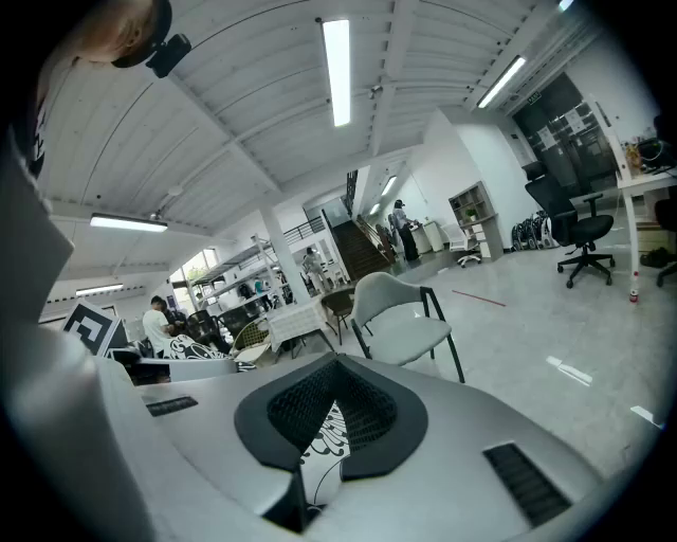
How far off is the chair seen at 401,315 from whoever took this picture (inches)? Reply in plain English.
The distance from the camera to the chair seen at 401,315 is 80.7 inches.
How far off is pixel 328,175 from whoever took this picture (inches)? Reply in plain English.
The distance from the camera to pixel 328,175 is 113.9 inches.
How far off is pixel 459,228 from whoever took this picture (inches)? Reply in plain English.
The distance from the camera to pixel 459,228 is 90.8 inches.
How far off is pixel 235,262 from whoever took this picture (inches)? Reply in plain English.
The distance from the camera to pixel 235,262 is 113.2 inches.
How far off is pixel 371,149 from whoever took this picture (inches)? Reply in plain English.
The distance from the camera to pixel 371,149 is 106.2 inches.
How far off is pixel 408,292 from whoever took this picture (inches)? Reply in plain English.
The distance from the camera to pixel 408,292 is 39.8 inches.
